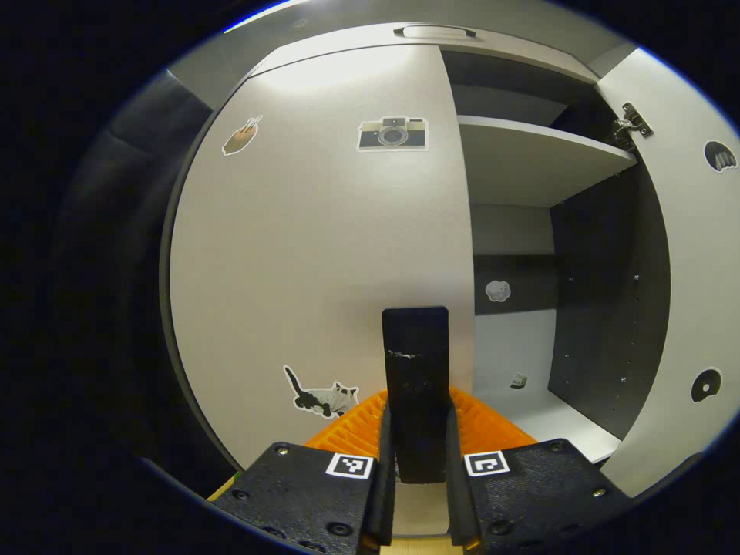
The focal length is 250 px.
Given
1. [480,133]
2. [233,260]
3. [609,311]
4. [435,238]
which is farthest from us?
[609,311]

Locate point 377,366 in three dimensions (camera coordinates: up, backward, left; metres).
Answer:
(-0.060, -0.139, -0.003)

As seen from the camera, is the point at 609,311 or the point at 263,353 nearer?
the point at 263,353

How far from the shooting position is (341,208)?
145 mm

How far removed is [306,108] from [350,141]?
6.9cm

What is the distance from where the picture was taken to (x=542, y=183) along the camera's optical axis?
0.267 m

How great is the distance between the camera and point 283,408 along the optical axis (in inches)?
5.93

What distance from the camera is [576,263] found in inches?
12.07

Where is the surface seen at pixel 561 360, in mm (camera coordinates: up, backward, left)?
(-188, -348, -365)

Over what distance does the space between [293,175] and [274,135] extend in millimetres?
57

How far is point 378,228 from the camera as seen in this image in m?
0.141

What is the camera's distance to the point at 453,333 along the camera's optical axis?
131 mm

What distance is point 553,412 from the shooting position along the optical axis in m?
0.289

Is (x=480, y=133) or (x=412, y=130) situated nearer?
(x=412, y=130)

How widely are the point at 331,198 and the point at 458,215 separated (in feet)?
0.257

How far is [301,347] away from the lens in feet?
0.482

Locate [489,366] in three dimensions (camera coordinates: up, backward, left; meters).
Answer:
(-0.205, -0.420, -0.231)

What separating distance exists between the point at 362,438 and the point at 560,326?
18.31 inches

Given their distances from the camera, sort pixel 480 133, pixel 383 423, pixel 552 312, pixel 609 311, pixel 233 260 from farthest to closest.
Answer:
pixel 552 312 → pixel 609 311 → pixel 480 133 → pixel 233 260 → pixel 383 423

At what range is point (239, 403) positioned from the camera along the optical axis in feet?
0.517

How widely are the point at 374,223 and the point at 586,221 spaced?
35.4 centimetres

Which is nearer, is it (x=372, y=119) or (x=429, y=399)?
(x=429, y=399)

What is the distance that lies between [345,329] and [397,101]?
190 mm
